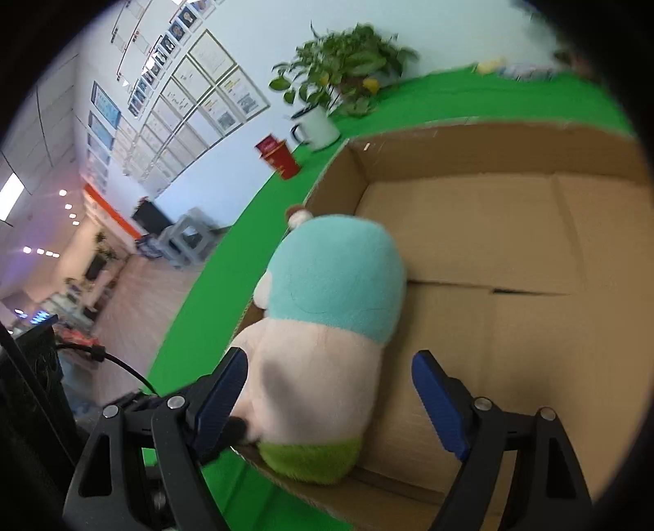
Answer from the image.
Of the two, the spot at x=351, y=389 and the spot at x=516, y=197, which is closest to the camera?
spot at x=351, y=389
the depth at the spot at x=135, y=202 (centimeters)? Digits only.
292.2
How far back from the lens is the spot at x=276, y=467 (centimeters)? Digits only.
10.9
